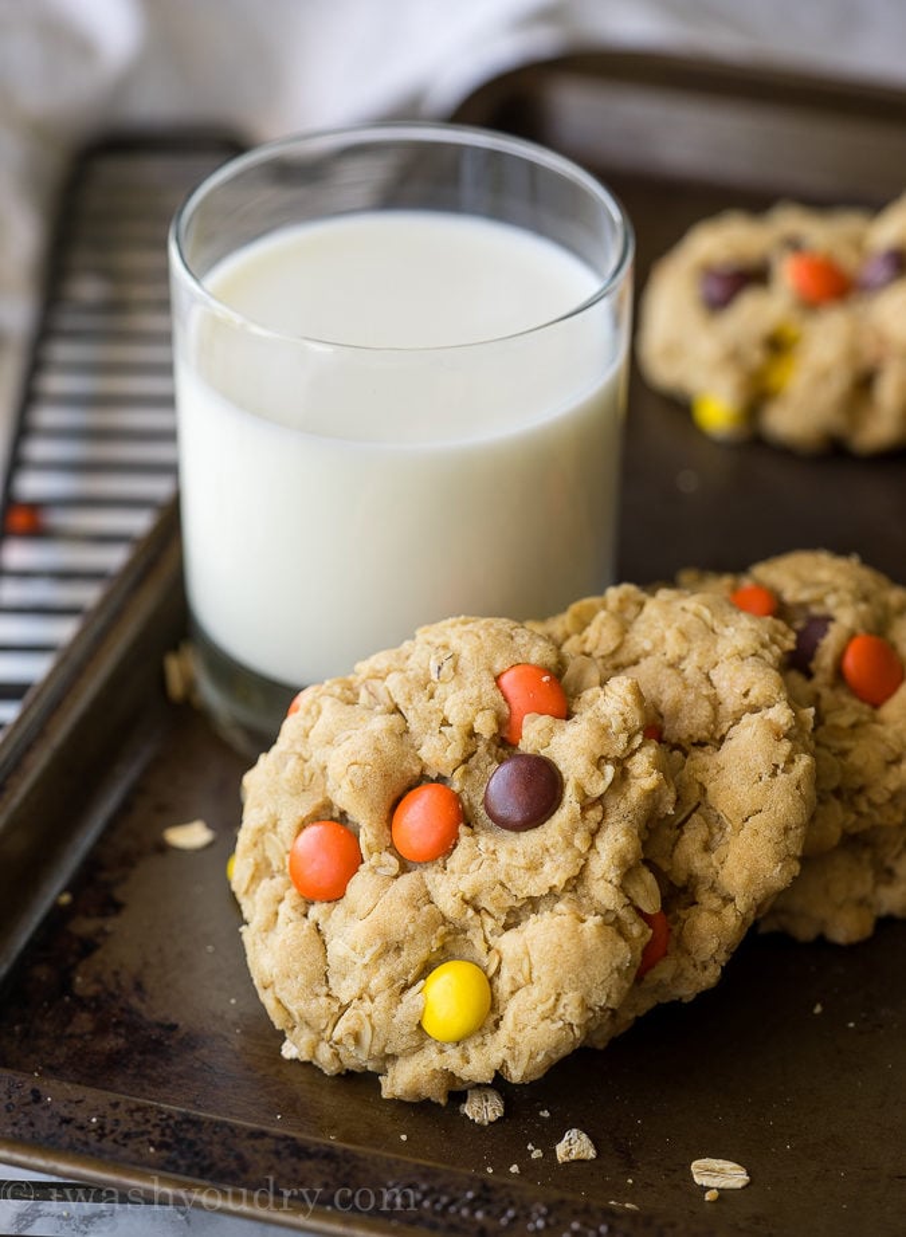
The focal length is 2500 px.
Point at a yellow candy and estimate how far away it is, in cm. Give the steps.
Pixel: (455, 1001)
Endpoints: (442, 1041), (469, 962)
Size in pixels = sqrt((469 - 442)^2 + (1041 - 962)^2) = 83 px
True size ≈ 1.2 cm
Distance = focal length * true size / size in pixels = 2500 * 1.2 / 83 = 36.1 cm
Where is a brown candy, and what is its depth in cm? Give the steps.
Pixel: (524, 792)
Endpoints: (494, 821), (553, 762)
Size in pixels = sqrt((553 - 494)^2 + (821 - 762)^2) = 83 px
True size ≈ 1.2 cm
Distance = focal length * true size / size in pixels = 2500 * 1.2 / 83 = 36.1 cm
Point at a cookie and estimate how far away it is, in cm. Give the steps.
Pixel: (462, 880)
Endpoints: (357, 1069), (550, 639)
Size in pixels = sqrt((550 - 357)^2 + (1069 - 639)^2) = 471 px
True size ≈ 7.1 cm
Distance = focal length * true size / size in pixels = 2500 * 7.1 / 471 = 37.7 cm
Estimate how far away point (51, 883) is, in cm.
42.7
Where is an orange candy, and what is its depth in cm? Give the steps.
Pixel: (427, 823)
Endpoints: (407, 857), (446, 786)
Size in pixels = sqrt((446 - 407)^2 + (857 - 786)^2) = 81 px
True size ≈ 1.2 cm
Distance = focal length * true size / size in pixels = 2500 * 1.2 / 81 = 37.0 cm
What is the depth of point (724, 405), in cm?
53.8
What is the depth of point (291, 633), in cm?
43.7
